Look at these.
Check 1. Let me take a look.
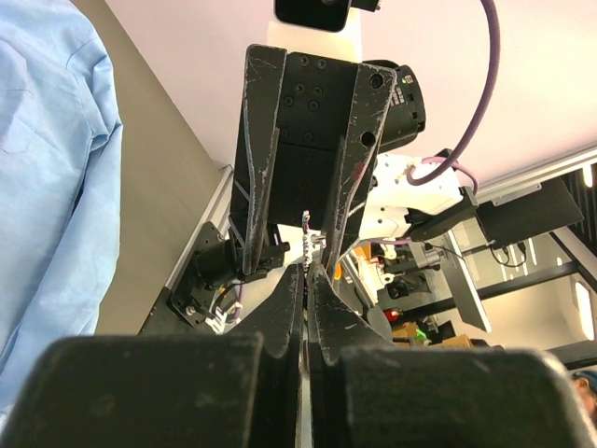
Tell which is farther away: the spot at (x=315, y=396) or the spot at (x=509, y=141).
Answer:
the spot at (x=509, y=141)
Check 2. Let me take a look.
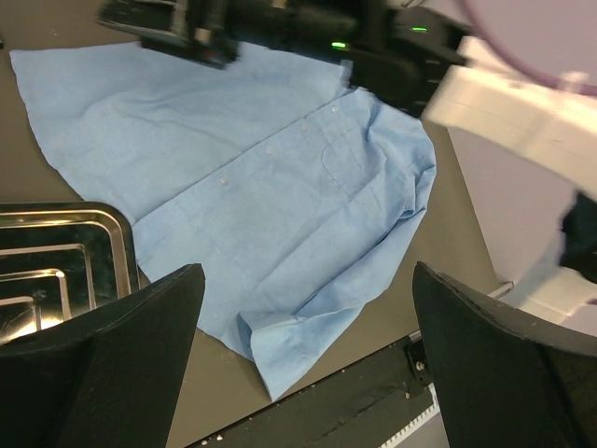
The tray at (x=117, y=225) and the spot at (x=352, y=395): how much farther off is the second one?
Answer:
roughly 118 mm
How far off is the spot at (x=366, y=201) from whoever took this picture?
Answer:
roughly 591 mm
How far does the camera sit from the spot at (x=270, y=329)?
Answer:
roughly 419 mm
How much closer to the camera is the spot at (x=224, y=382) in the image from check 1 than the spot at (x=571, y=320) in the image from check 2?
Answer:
696 mm
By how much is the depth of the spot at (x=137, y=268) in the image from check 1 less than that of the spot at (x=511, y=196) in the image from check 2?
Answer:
321 mm
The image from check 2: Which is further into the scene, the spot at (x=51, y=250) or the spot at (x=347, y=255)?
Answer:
the spot at (x=347, y=255)
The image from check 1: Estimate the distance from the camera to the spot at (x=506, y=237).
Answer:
roughly 942 mm
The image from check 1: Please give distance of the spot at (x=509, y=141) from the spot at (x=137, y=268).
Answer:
roughly 732 mm
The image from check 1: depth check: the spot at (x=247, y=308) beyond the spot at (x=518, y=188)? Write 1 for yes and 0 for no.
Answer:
0
